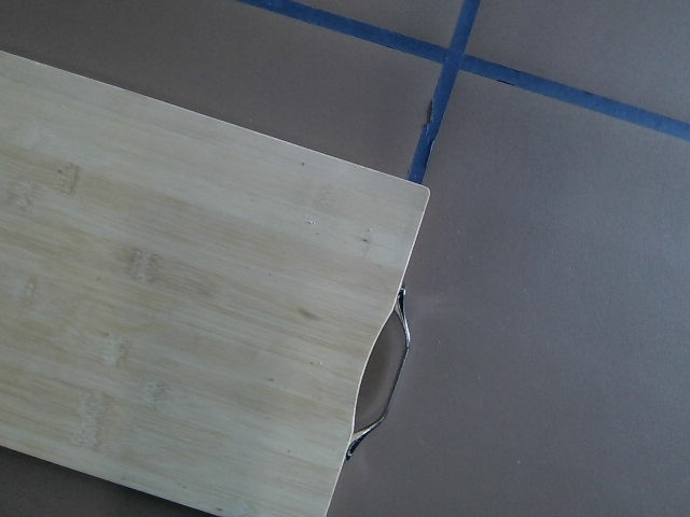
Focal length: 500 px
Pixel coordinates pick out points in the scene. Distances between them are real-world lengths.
direct distance the spot at (x=377, y=457)–the spot at (x=204, y=434): 11 centimetres
camera depth of the spot at (x=516, y=445): 33 centimetres
camera depth of the spot at (x=660, y=367): 33 centimetres
the spot at (x=377, y=457) distance to camera: 33 centimetres
estimated depth of the spot at (x=204, y=434): 32 centimetres
the spot at (x=250, y=42) range from camera: 32 centimetres
